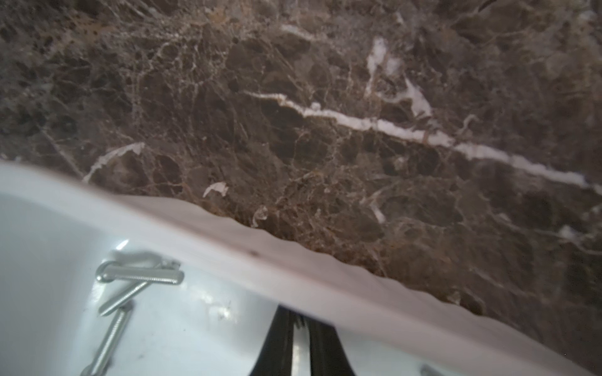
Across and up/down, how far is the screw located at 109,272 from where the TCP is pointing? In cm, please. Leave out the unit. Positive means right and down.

[-8.7, -1.3]

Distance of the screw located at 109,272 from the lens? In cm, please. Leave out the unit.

9.7

